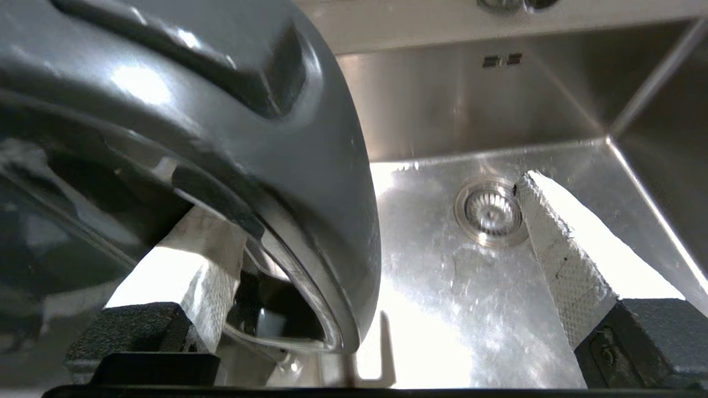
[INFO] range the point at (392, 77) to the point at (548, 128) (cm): 26.9
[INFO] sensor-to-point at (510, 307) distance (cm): 45.8
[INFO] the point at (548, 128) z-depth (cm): 53.0
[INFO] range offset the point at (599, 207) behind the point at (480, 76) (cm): 8.4
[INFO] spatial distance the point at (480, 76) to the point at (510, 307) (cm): 29.1
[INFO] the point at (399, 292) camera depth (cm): 46.7
